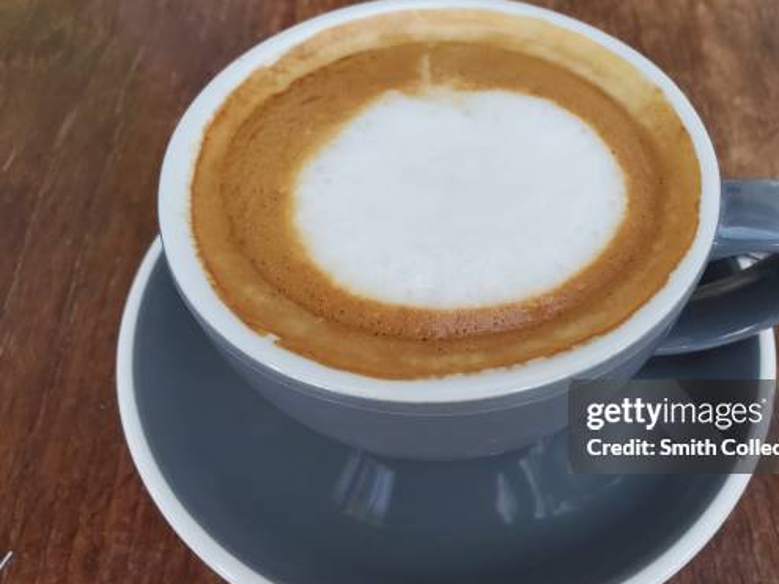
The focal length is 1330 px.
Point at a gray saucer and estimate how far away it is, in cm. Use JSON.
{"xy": [392, 502], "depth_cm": 27.2}
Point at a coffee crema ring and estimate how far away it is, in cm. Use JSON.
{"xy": [455, 274], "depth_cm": 26.1}
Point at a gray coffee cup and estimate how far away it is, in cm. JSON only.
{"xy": [532, 383], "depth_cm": 23.9}
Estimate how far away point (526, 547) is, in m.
0.27
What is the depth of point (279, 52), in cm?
29.3
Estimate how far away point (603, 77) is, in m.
0.29
